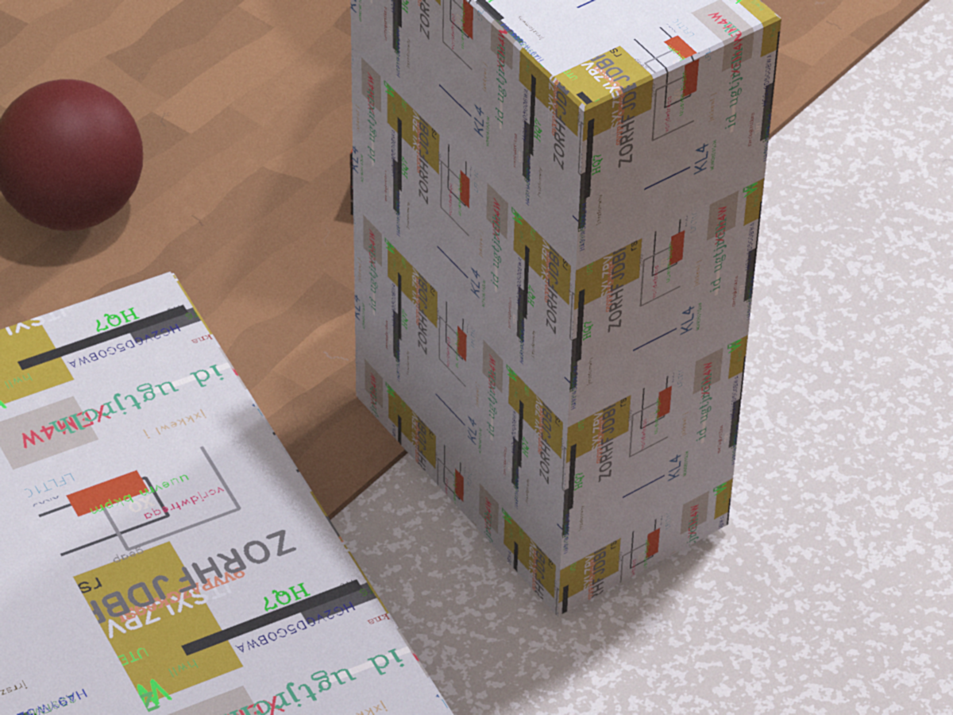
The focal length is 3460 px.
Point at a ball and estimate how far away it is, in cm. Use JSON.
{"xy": [68, 155], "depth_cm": 98.8}
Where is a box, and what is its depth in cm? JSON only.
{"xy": [562, 264], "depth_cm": 83.1}
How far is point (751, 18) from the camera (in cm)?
81.1
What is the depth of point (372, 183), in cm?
90.4
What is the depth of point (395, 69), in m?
0.864
